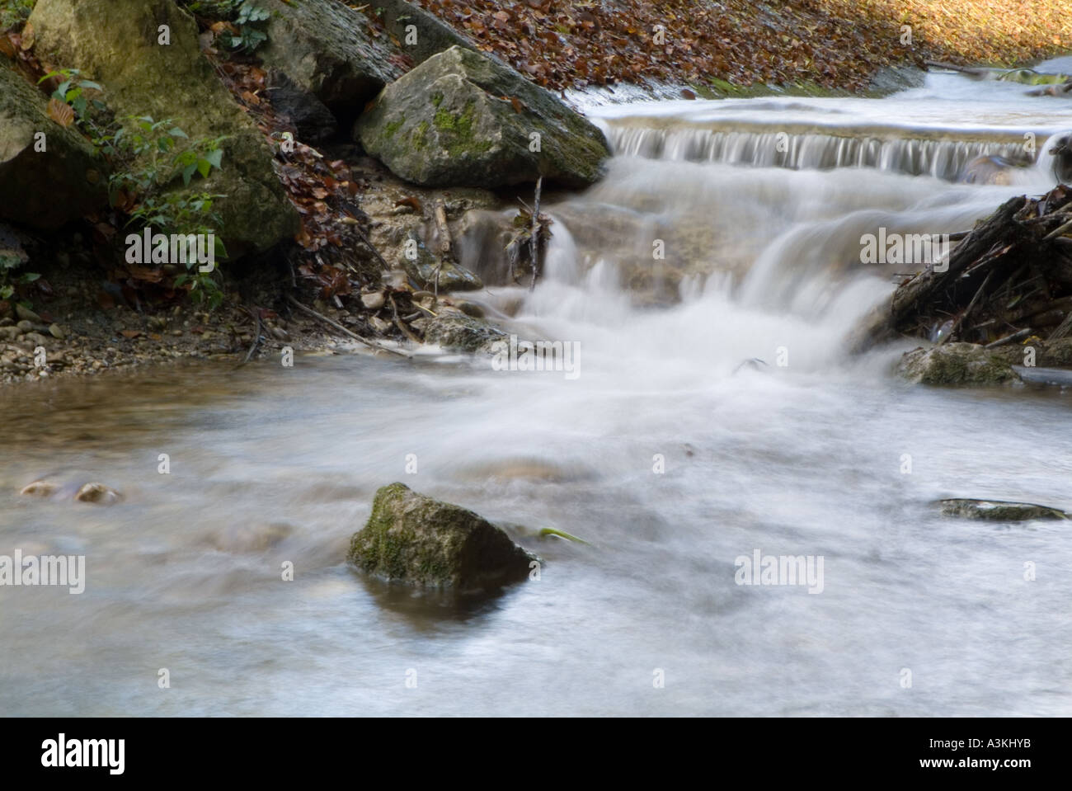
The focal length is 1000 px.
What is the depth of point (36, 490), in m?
3.89
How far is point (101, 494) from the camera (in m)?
3.87
